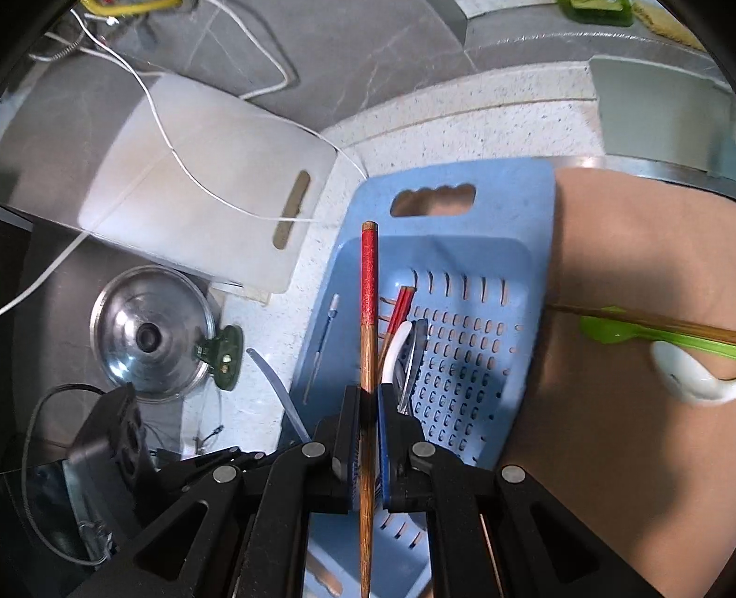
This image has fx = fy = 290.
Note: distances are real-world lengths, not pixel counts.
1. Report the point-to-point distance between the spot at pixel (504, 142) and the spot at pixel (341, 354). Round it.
~28 cm.
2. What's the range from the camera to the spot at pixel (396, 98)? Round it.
~32 cm.
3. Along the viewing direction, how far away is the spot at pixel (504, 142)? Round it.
~25 cm.
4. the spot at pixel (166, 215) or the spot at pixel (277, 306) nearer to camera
The spot at pixel (166, 215).
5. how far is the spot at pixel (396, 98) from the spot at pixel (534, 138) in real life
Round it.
~19 cm.
